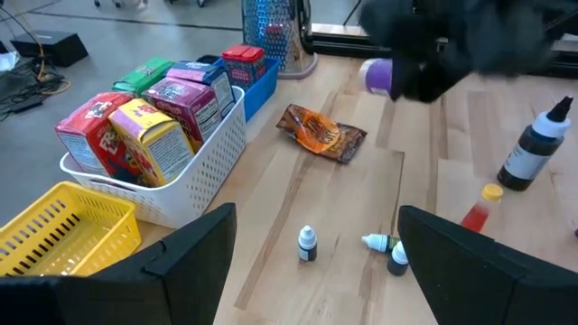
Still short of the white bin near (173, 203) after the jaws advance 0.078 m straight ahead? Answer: yes
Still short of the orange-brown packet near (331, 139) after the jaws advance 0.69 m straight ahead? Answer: no
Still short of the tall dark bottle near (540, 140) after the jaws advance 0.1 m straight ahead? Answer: yes
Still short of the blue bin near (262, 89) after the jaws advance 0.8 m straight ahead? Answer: no
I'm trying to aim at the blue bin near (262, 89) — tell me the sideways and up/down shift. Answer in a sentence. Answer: Go 0.061 m left and 0.006 m up.
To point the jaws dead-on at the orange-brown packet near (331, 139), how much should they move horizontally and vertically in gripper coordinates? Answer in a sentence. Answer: Shift 0.048 m right and 0.056 m down.
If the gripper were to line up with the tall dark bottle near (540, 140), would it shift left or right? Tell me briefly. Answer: Right, no doubt.
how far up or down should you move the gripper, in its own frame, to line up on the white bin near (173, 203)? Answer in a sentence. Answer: Shift 0.083 m down.
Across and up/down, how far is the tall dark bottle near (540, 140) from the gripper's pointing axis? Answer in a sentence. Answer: Go 0.248 m right and 0.023 m down.
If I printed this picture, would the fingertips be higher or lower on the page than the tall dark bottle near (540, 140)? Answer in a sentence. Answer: The fingertips are lower in the picture.
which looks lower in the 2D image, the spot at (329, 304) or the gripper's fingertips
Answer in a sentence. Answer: In the 2D image, the spot at (329, 304) appears lower than the gripper's fingertips.
